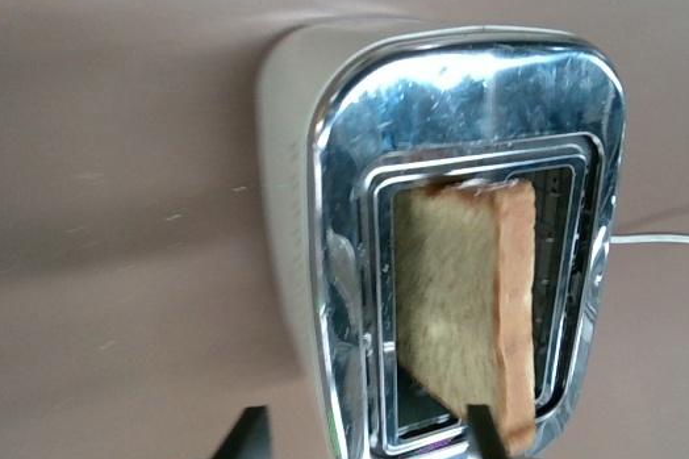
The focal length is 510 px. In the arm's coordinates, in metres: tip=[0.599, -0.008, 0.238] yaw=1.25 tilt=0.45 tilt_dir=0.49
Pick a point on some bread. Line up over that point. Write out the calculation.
Bread: pixel (464, 236)
Spot straight below the gripper: (327, 328)
Gap right in the picture ≈ 0.050 m
Gap up in the picture ≈ 0.045 m
Picture right, in the arm's axes = (cos(yaw), sin(yaw)) = (cos(1.25), sin(1.25)) = (0.315, 0.949)
Picture up, in the arm's axes = (-sin(yaw), cos(yaw)) = (-0.949, 0.315)
Move = gap right × picture right + gap up × picture up = 0.050 × (0.315, 0.949) + 0.045 × (-0.949, 0.315) = (-0.027, 0.062) m
New position = tip + move = (0.599, -0.008) + (-0.027, 0.062) = (0.572, 0.054) m
Length of the move = √((-0.027)² + 0.062²) = 0.068 m
Lined up to begin with (within 0.02 m)? 0.068 ≥ 0.02, so no
